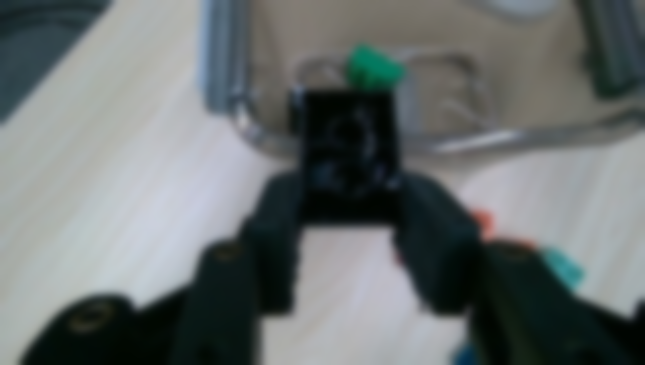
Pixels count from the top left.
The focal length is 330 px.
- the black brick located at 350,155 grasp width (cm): 3.2
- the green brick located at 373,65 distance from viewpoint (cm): 28.9
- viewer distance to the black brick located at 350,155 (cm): 10.2
